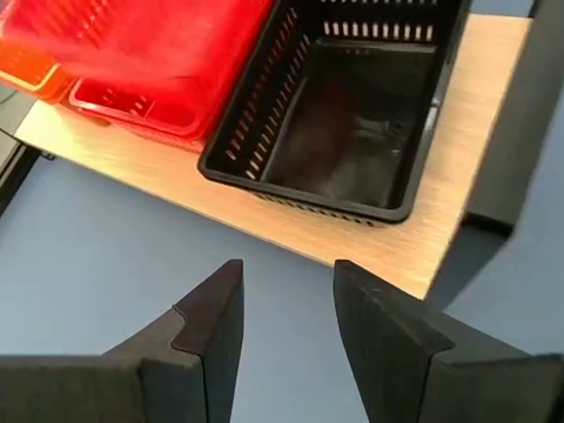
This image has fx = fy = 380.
- How far does the camera sit from point (x=264, y=67)?
- 24.4cm
- whats closer to the camera point (x=371, y=387) or point (x=467, y=56)
- point (x=371, y=387)
- Would you say point (x=98, y=209) lies more than 80cm from where the camera is? Yes or no?
- no
